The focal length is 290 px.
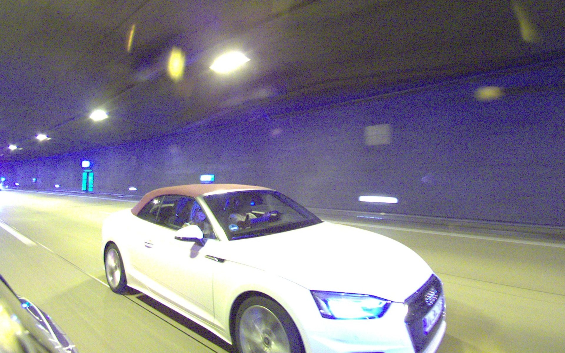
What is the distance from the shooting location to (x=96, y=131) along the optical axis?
20872mm

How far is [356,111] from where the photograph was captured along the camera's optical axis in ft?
36.3

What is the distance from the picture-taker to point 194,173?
17977 mm

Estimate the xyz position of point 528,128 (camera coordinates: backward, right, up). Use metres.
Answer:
(-7.81, 6.66, 1.20)

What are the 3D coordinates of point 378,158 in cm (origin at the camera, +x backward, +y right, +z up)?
(-1044, 357, 58)

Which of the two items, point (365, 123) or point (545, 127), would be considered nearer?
point (545, 127)

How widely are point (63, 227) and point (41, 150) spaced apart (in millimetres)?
31617

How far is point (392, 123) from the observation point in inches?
400

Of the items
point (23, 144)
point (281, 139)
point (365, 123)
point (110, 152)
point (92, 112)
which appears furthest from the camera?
point (23, 144)

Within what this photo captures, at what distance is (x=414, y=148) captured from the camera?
9.66 metres

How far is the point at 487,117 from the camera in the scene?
8.36 meters

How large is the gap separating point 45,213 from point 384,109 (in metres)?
15.2

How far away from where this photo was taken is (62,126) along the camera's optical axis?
18889 millimetres

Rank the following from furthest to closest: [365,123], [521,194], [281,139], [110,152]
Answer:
1. [110,152]
2. [281,139]
3. [365,123]
4. [521,194]

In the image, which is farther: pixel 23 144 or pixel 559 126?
pixel 23 144

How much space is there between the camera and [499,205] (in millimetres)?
8162

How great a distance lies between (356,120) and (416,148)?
7.88 ft

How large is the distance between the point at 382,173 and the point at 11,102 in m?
16.7

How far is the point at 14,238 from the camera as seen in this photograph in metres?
7.68

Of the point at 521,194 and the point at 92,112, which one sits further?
the point at 92,112

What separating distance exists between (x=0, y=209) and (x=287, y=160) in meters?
15.9

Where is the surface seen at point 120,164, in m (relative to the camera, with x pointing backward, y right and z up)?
(-24.97, -13.38, 0.93)

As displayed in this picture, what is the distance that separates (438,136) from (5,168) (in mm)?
70870
